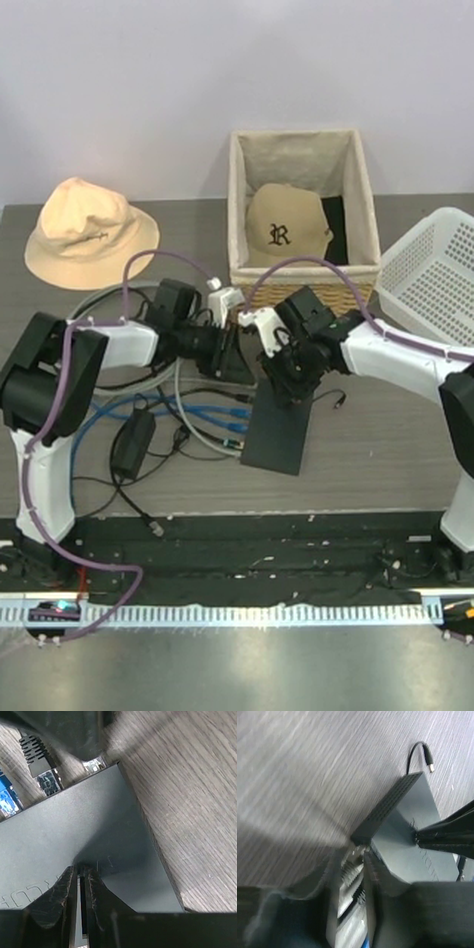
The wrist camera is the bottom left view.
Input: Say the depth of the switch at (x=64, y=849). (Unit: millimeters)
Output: Somewhere near 145 mm.
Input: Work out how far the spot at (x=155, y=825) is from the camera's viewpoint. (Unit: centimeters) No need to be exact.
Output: Roughly 16 cm from the viewpoint.
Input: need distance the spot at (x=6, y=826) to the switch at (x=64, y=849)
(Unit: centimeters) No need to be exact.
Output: The distance is about 4 cm.
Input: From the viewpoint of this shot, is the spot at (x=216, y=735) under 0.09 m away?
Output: nope
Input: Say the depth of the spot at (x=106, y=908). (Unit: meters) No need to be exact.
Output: Approximately 0.08 m.
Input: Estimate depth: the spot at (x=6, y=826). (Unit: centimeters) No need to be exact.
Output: Estimated at 14 cm.
